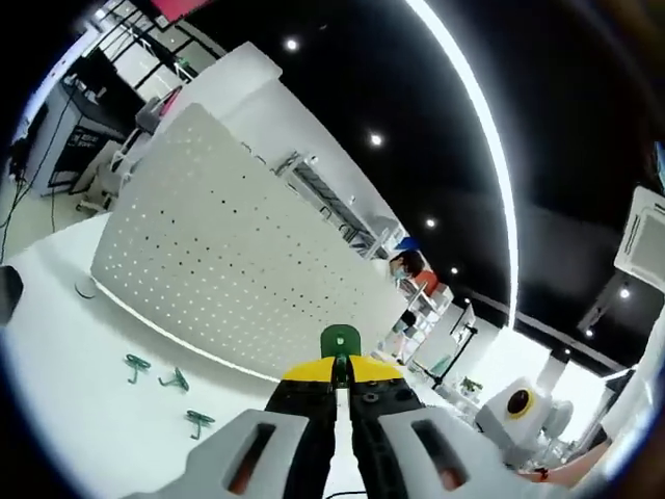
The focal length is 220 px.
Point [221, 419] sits 9.6 inches from the camera.
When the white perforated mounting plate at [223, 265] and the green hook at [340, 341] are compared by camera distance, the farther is the white perforated mounting plate.
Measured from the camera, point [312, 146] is 105.5 inches away.
